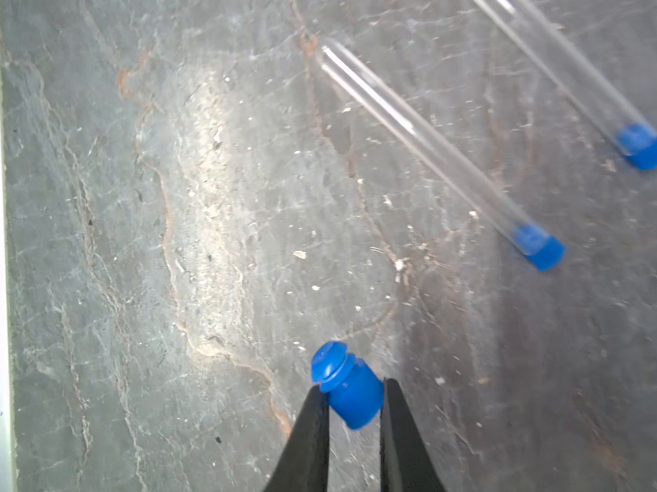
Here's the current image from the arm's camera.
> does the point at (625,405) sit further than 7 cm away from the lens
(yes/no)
yes
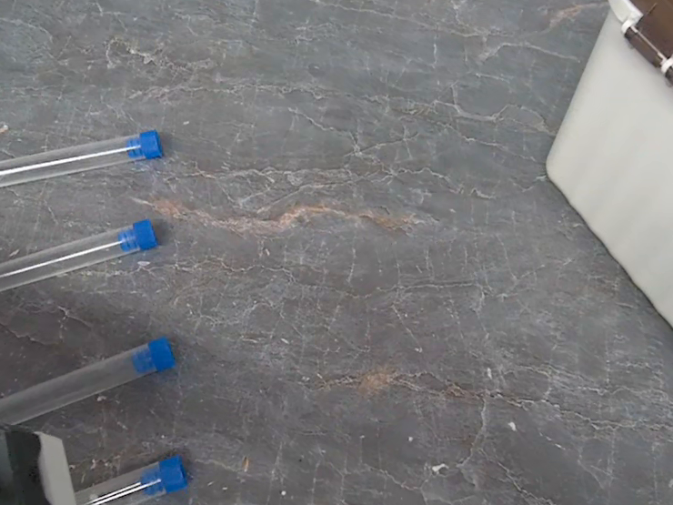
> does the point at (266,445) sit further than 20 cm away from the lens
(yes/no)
yes
